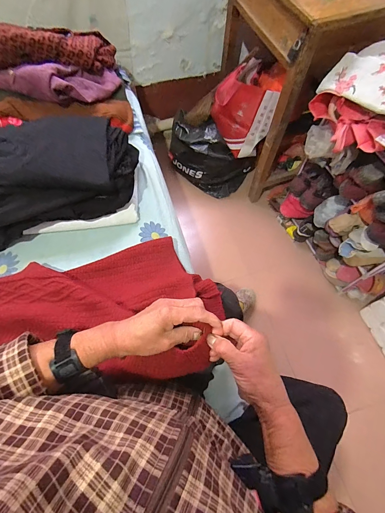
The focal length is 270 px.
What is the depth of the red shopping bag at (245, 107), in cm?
110.3
